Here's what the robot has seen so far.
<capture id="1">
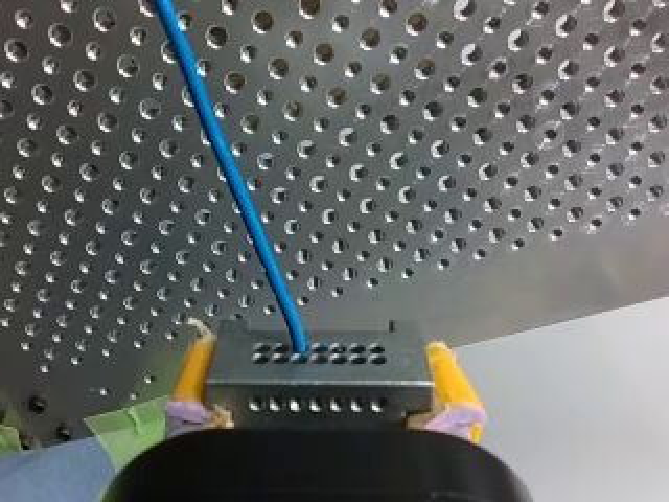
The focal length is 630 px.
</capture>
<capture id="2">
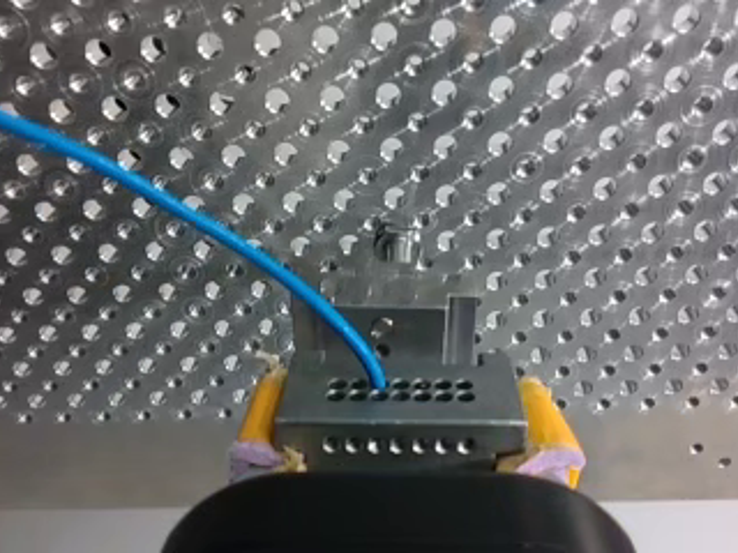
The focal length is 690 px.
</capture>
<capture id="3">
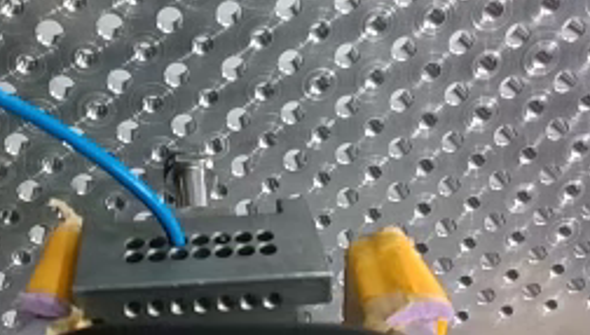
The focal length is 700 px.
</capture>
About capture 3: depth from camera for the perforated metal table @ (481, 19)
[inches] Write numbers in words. Ten inches.
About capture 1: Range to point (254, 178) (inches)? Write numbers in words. Twelve inches.
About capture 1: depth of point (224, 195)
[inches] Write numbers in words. Twelve inches.
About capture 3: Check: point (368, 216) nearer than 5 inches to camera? No.
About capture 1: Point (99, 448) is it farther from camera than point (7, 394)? Yes.
